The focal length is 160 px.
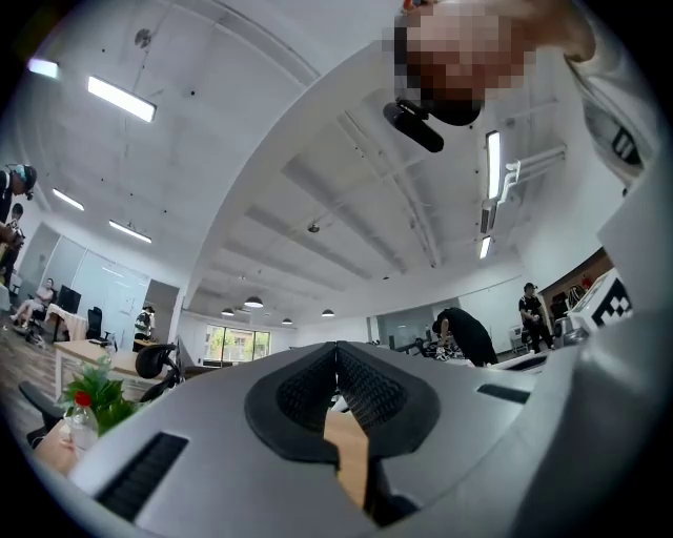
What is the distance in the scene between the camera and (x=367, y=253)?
189.81 inches

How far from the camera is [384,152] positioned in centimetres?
193.8

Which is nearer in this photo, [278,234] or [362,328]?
[278,234]

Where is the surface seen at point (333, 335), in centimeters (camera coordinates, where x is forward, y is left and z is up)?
(666.6, 8.3, -302.8)

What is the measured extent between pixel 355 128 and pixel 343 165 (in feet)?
2.337

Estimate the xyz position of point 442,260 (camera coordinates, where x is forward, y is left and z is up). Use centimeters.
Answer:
(487.3, -365.6, 24.3)

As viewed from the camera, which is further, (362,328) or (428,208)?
(362,328)

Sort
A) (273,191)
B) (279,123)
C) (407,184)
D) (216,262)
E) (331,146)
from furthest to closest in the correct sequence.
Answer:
(216,262), (273,191), (407,184), (331,146), (279,123)

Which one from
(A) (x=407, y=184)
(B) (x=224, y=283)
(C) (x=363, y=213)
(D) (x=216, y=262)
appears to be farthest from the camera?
(B) (x=224, y=283)

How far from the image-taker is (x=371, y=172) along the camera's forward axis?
95.70 inches

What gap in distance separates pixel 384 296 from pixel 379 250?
2.403 metres

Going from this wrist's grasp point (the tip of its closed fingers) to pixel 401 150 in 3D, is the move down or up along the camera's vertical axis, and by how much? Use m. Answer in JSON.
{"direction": "up", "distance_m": 1.743}

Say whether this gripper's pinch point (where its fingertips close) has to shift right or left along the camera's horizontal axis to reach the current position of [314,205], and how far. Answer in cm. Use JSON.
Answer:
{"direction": "left", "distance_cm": 43.1}

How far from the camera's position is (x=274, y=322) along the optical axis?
23.364 ft

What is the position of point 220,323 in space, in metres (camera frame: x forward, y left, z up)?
(6.137, 5.289, -2.576)

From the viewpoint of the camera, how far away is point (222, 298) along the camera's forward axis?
20.780ft

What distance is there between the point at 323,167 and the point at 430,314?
574.2 centimetres

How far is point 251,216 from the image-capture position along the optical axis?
307.8 cm

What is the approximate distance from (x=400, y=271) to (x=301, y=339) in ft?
18.401

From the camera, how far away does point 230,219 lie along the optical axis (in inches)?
50.08

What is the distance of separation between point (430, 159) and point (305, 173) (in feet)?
6.693

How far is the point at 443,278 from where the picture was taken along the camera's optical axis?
493.3 cm

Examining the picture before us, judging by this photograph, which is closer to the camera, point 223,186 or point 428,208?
point 223,186

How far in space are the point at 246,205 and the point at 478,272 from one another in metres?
6.390

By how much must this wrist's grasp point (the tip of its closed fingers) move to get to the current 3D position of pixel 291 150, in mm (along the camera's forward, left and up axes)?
(707, 273, 758)

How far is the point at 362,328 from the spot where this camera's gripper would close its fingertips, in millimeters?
6593

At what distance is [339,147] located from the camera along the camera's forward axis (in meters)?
2.033
